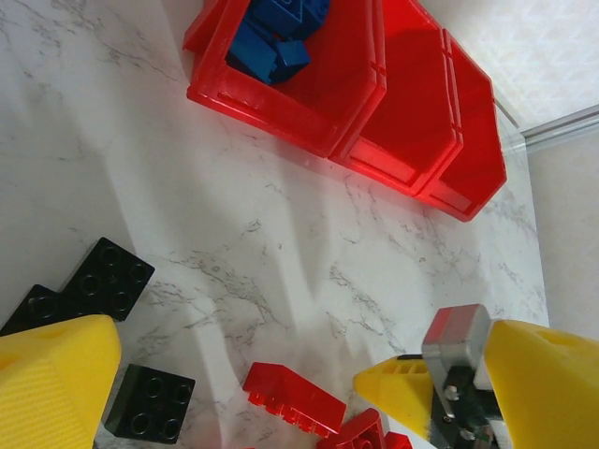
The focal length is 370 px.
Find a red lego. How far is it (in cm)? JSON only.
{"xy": [273, 385], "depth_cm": 21.5}
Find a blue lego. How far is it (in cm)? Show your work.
Pixel: (292, 53)
Opposite edges: (290, 41), (290, 78)
Size in the image = 78 - 41 = 37 px
Actual size ~ 2.8 cm
Distance from the camera = focal length * actual size / size in the image = 370 * 2.8 / 37 = 28.0 cm
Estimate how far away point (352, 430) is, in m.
0.27
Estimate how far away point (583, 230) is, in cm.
70.0
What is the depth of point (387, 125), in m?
0.40
